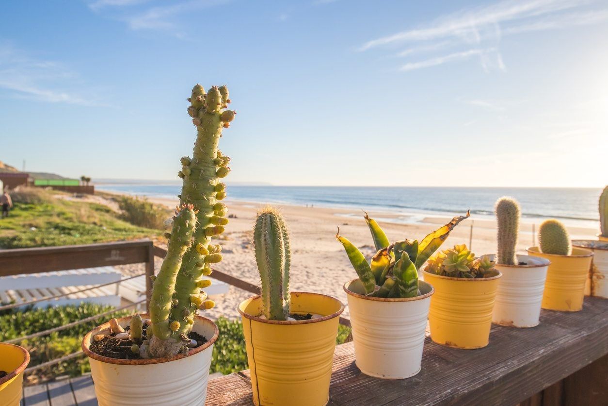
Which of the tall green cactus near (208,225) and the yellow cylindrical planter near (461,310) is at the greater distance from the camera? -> the yellow cylindrical planter
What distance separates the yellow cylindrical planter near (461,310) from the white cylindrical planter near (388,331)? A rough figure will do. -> roughly 6 inches
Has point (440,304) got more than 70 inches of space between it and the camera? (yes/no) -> no
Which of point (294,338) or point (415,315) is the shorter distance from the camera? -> point (294,338)
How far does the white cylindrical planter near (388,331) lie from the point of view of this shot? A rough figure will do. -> roughly 25 inches
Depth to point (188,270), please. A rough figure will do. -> roughly 19 inches
